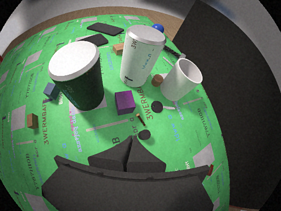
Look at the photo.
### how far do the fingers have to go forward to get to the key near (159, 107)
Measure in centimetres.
Roughly 9.6 centimetres.

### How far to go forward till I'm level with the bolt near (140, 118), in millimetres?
Roughly 68 millimetres.

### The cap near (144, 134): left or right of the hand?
Right.

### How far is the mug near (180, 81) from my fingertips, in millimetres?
Roughly 134 millimetres.

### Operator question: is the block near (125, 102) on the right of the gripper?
Nope.

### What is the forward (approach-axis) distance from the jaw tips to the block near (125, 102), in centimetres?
Roughly 4.7 centimetres.

